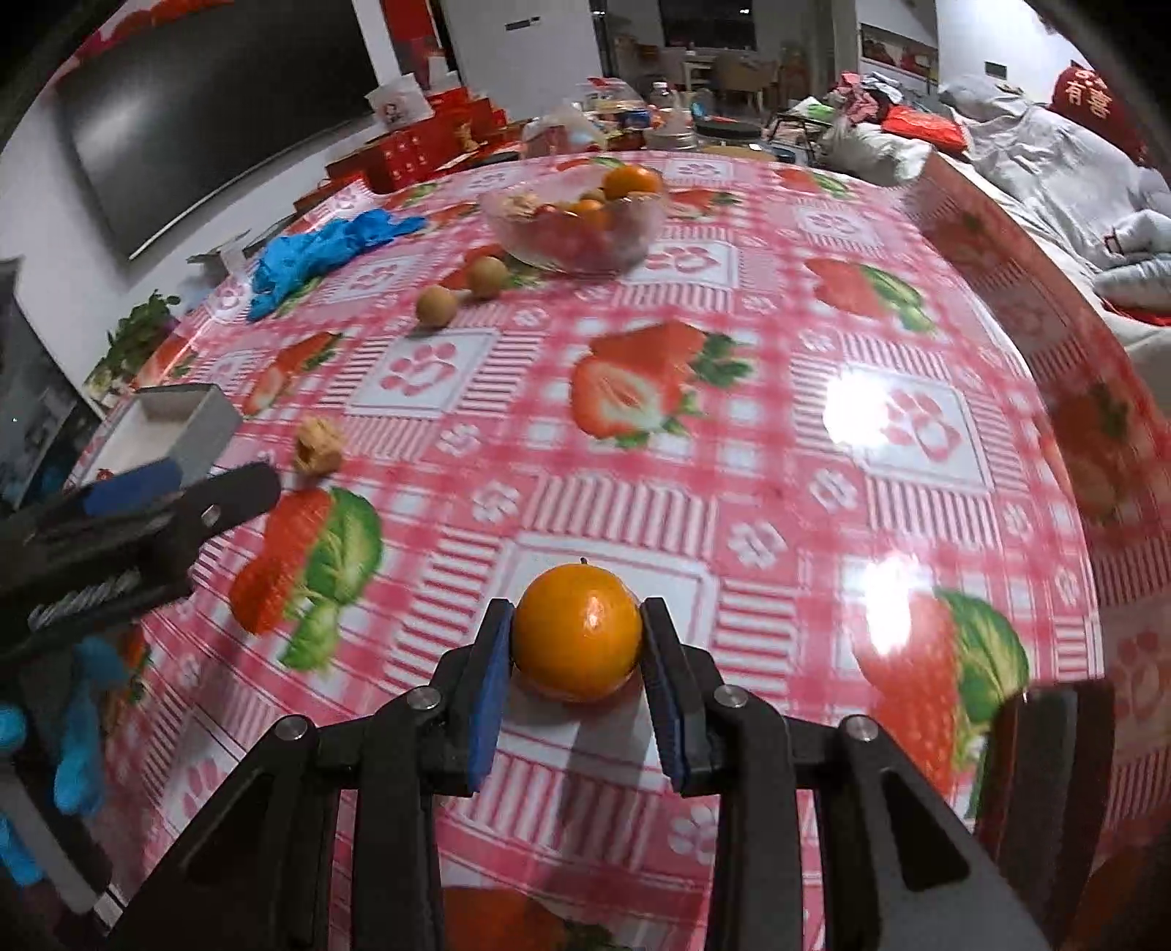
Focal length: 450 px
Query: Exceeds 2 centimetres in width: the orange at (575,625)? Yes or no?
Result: Yes
